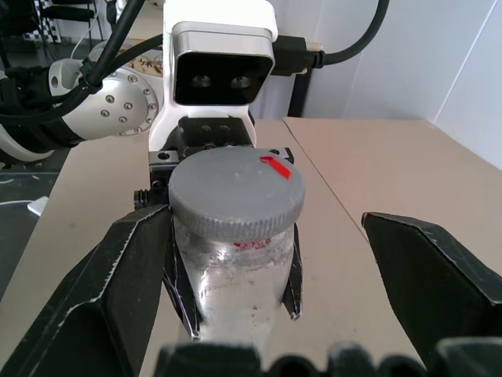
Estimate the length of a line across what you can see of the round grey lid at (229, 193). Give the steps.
Actual size ≈ 4.3 cm
Endpoints: (169, 193), (303, 193)
Size in pixels = 303 - 169 = 134 px
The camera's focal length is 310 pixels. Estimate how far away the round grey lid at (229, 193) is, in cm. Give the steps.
Distance from the camera = focal length * actual size / size in pixels = 310 * 4.3 / 134 = 9.9 cm
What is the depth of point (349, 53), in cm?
16.1
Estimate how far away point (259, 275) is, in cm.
10.4
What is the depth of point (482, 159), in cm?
69.2
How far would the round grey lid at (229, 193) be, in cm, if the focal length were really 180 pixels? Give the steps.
Distance from the camera = focal length * actual size / size in pixels = 180 * 4.3 / 134 = 5.8 cm
